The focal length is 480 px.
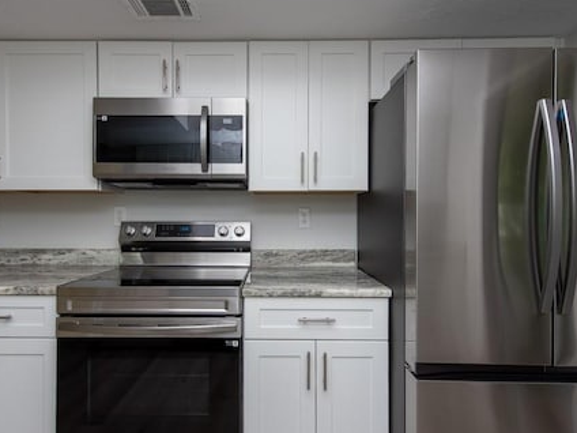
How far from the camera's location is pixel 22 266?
2.63 metres

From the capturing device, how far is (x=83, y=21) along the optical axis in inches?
83.6

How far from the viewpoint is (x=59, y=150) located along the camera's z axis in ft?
7.72

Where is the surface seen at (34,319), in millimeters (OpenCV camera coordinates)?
(-1084, 438, 1979)

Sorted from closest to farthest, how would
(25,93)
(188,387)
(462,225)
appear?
(462,225) < (188,387) < (25,93)

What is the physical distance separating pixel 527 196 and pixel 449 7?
0.98 m

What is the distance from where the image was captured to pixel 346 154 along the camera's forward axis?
2.40 m

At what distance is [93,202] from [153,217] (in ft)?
1.19

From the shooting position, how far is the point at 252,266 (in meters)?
2.68

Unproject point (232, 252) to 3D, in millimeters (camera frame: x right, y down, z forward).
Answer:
(-317, 201, 2633)

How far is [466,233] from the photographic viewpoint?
159cm

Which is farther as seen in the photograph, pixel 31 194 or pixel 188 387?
pixel 31 194

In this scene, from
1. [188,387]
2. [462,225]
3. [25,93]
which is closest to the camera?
[462,225]

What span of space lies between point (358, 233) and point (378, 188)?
1.75 feet

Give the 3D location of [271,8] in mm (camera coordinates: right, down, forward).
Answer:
(-75, -887, 2029)

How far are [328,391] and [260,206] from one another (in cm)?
112

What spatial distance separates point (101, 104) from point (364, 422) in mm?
1894

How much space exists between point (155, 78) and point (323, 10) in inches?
35.1

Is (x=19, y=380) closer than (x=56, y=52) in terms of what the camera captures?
Yes

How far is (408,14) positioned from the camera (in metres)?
2.13

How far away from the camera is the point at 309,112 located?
7.84ft

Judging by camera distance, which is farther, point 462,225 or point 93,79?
point 93,79

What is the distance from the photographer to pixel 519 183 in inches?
62.0
